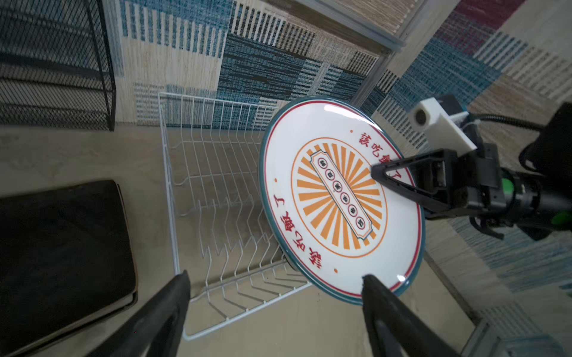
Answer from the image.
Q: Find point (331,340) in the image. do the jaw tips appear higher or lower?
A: Higher
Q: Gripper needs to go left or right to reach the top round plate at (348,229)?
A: Right
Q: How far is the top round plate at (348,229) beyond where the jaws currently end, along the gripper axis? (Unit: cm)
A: 9.1 centimetres
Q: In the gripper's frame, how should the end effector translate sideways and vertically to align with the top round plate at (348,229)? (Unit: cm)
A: Right: 7.5 centimetres and down: 4.8 centimetres
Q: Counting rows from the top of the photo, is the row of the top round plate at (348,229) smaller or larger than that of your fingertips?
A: Smaller
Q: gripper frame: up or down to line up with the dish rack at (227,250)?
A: Down
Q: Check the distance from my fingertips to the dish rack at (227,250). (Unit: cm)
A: 33.4 centimetres
